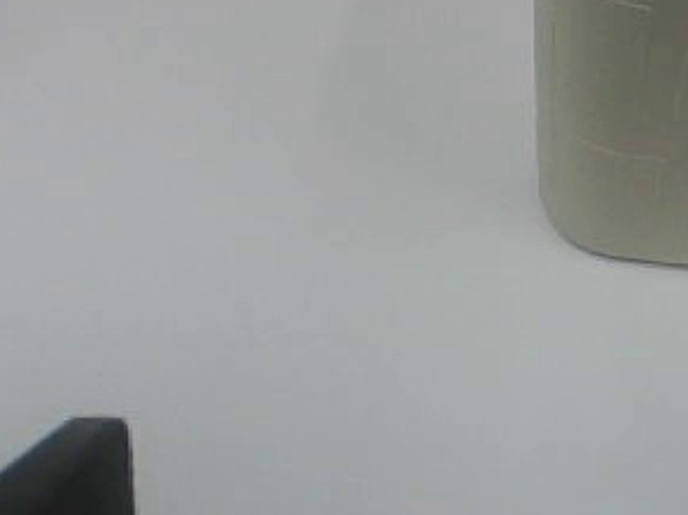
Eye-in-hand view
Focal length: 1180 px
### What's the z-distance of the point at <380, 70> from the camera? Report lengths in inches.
Approx. 19.1 in.

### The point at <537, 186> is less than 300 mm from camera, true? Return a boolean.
False

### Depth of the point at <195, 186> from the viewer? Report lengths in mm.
Approx. 454 mm.

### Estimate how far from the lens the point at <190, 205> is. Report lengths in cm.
Approx. 44.9 cm.

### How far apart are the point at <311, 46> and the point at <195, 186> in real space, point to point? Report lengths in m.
Approx. 0.085 m.

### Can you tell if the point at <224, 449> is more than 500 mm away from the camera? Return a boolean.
False

